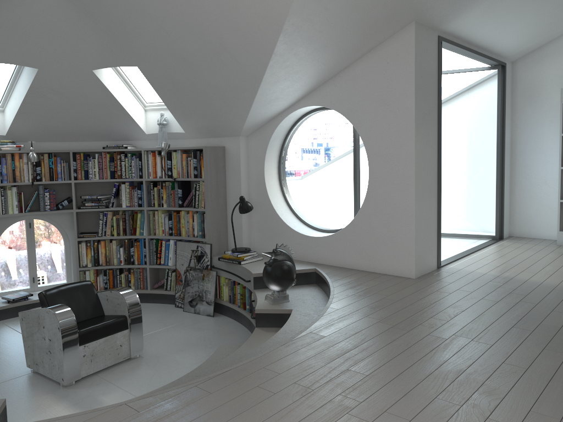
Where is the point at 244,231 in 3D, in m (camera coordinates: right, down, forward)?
(-0.47, 0.44, 6.13)

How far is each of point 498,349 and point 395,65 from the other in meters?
2.81

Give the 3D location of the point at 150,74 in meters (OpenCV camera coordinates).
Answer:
(-1.43, -1.34, 5.35)

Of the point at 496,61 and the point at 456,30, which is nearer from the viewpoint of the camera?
the point at 456,30

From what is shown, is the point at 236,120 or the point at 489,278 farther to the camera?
the point at 236,120

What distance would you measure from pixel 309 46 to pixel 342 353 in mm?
2669

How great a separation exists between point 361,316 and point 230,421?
65.0 inches

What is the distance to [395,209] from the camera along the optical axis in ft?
15.9

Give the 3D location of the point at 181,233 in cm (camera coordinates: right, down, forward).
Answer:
(-130, 48, 635)

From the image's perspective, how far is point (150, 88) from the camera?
767 inches

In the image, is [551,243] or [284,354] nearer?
[284,354]

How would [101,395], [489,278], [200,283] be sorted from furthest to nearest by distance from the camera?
[200,283], [489,278], [101,395]

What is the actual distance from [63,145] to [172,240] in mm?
1963

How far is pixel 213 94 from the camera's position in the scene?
5281mm

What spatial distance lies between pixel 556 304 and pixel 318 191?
861 inches

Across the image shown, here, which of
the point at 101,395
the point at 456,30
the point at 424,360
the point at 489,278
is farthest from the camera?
the point at 456,30

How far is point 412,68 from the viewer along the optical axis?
4.60 meters

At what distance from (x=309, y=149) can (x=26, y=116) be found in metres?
30.5

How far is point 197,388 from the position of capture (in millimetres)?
2584

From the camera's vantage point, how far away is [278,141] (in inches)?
236

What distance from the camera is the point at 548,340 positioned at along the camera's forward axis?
3135 millimetres

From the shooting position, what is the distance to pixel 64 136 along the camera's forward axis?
6.42 meters

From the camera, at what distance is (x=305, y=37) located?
4167 mm
